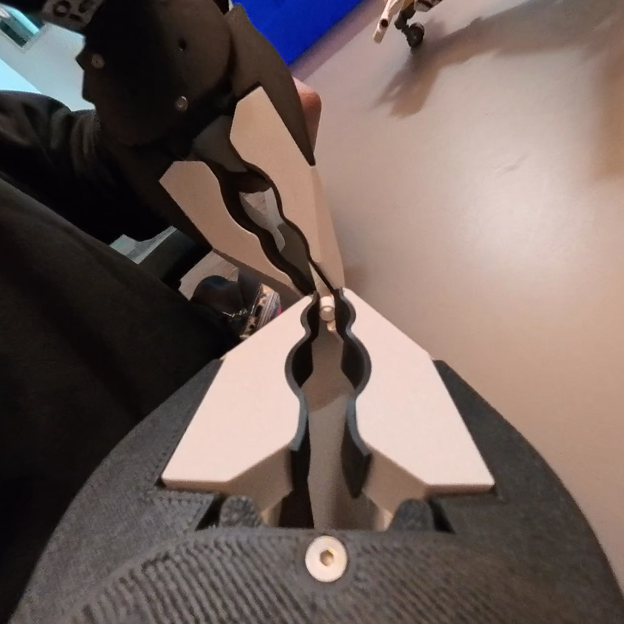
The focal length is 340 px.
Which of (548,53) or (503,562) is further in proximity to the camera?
(548,53)

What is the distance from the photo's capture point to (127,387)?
0.813 feet

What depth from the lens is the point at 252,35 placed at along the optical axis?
15.1cm

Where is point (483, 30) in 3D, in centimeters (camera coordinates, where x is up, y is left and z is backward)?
(21.4, -13.1, -26.1)

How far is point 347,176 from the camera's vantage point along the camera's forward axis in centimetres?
27.0

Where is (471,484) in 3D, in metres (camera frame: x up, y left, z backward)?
(-0.032, -0.030, -0.061)

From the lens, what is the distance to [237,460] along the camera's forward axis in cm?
6.8

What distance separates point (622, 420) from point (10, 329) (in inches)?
12.34

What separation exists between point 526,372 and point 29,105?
1.463 ft

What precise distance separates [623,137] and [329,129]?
22.7 cm

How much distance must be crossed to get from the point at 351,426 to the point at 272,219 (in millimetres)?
256

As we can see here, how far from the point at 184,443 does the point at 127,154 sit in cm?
15.4

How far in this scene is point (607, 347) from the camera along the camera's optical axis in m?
0.122

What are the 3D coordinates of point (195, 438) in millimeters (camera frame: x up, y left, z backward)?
(-27, 24, -72)

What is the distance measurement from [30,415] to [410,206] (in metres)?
0.261

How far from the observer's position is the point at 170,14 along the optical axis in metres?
0.151

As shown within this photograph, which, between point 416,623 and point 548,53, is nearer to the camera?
point 416,623

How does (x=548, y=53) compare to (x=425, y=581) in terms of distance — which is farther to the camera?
(x=548, y=53)

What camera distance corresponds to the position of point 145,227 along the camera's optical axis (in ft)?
1.236

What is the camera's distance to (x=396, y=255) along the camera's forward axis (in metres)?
0.202

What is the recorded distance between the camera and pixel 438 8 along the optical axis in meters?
0.315
